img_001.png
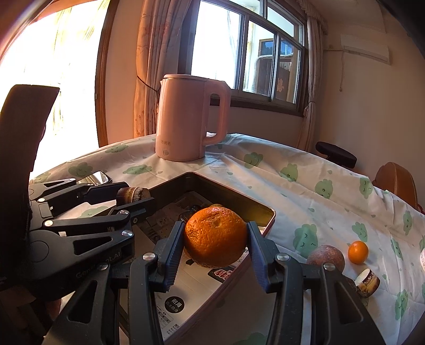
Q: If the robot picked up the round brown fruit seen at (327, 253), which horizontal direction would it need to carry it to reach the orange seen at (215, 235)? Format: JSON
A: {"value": "left"}
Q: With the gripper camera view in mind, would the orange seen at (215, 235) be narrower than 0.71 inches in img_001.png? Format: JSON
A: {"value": false}
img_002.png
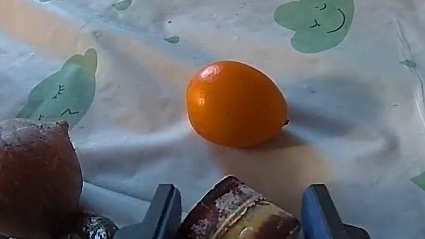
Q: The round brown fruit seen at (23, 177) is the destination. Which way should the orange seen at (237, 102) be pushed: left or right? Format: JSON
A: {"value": "left"}
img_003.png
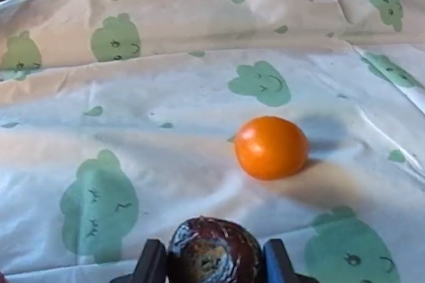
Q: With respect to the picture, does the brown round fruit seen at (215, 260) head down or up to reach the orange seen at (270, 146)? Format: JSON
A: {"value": "up"}
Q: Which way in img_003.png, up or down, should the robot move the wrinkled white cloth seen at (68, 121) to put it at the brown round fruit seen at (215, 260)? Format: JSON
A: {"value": "down"}
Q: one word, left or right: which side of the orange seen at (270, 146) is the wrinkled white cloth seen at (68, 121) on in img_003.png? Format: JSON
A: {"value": "left"}
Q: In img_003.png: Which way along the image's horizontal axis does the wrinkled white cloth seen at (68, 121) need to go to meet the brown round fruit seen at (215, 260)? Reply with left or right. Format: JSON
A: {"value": "right"}
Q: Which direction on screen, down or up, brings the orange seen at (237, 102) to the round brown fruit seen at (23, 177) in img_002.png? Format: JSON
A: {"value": "down"}
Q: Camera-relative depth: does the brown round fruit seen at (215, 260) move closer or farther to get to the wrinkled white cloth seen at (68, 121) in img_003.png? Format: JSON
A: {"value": "farther"}
